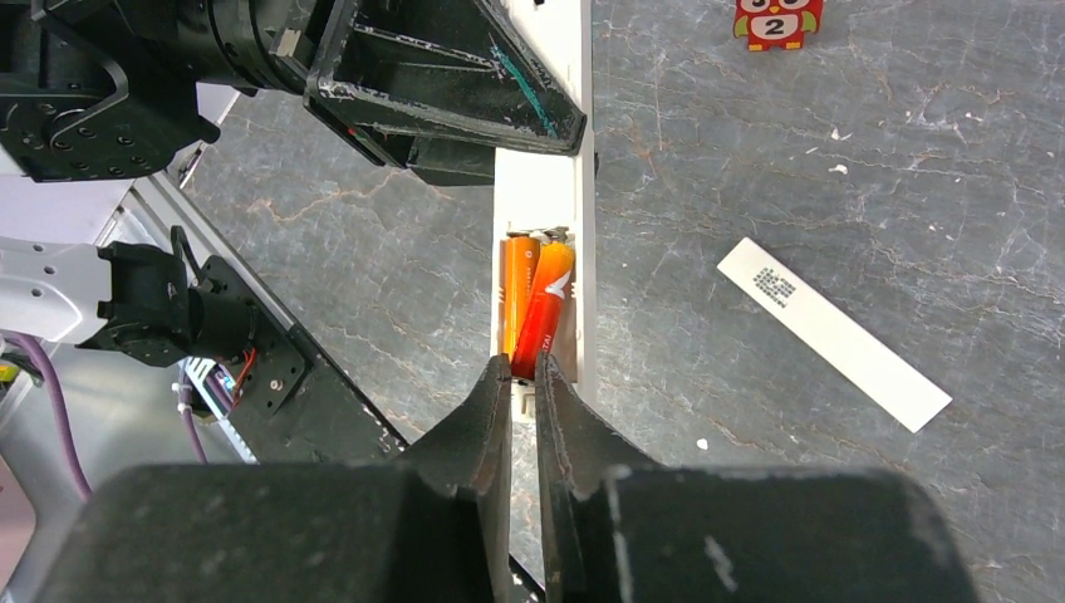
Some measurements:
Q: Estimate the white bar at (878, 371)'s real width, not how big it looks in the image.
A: 1.1 in.
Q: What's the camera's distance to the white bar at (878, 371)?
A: 12.8 in.
